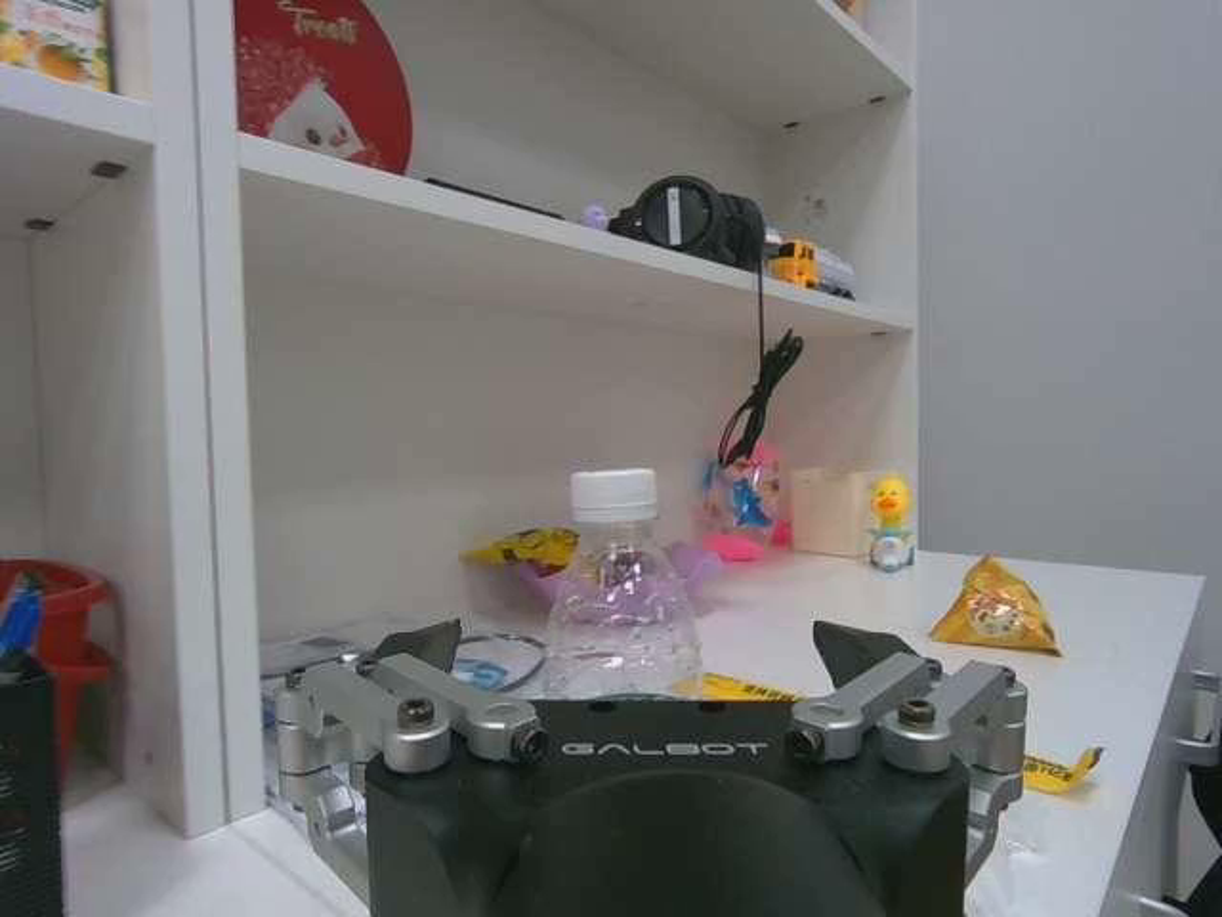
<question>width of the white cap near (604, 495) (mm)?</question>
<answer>The white cap near (604, 495) measures 19 mm across.</answer>
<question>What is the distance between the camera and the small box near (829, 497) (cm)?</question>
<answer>Measured from the camera, the small box near (829, 497) is 106.6 cm away.</answer>
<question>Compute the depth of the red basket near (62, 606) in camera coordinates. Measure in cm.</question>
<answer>From where the picture was taken, the red basket near (62, 606) is about 36.8 cm away.</answer>
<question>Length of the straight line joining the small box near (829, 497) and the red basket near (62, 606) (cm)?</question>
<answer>A string stretched from the small box near (829, 497) to the red basket near (62, 606) would measure 91.8 cm.</answer>
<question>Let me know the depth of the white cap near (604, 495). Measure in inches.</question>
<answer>The depth of the white cap near (604, 495) is 10.7 in.</answer>
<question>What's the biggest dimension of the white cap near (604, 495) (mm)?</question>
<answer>Based on the photo, the length of the white cap near (604, 495) is estimated at 31 mm.</answer>
